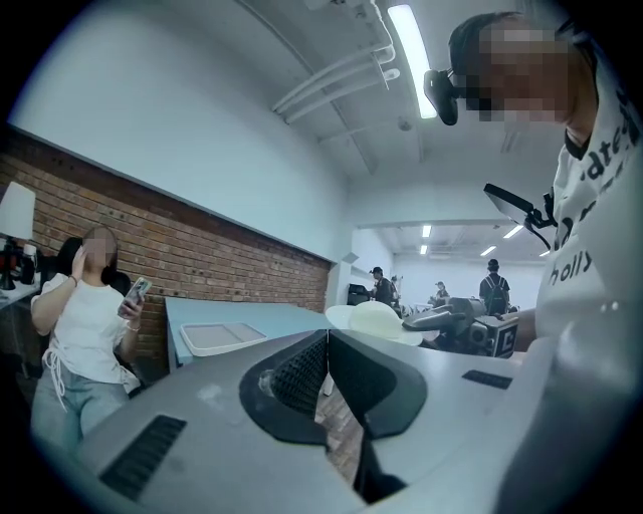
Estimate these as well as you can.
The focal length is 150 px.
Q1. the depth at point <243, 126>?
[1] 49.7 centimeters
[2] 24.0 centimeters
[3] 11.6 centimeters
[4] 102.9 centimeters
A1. [4]

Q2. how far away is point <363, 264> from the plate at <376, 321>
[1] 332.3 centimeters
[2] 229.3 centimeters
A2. [1]

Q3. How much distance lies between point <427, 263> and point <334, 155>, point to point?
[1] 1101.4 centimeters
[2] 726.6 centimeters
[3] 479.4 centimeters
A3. [3]

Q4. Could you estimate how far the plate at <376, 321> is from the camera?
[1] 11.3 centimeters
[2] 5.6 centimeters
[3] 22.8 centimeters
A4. [3]

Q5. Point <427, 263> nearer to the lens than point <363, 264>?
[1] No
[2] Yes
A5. [1]

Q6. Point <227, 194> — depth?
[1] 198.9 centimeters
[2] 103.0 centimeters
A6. [2]

